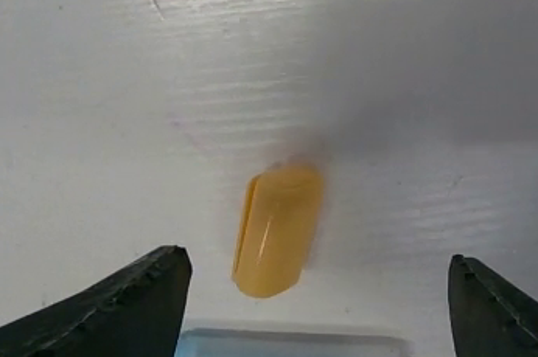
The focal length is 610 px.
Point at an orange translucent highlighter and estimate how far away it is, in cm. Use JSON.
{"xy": [279, 225], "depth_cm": 18.1}
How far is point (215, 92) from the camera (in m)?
0.18
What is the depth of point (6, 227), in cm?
22.1
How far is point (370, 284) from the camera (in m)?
0.21
